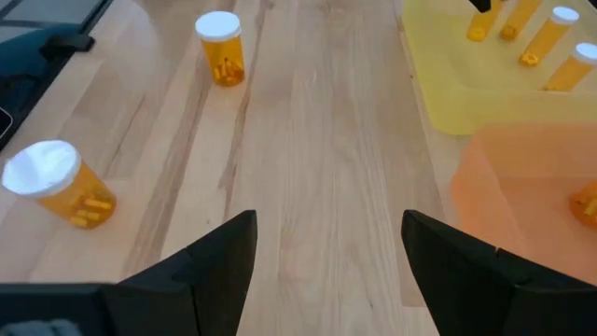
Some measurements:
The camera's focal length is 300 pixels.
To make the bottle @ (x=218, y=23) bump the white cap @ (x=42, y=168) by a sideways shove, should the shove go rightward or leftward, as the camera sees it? leftward
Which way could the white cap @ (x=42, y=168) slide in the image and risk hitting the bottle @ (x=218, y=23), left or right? right
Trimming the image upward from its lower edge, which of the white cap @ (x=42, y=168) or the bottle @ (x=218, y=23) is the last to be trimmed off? the bottle
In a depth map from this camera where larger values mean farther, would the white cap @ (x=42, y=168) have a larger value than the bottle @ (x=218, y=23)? no
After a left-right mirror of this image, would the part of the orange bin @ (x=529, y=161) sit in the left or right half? left
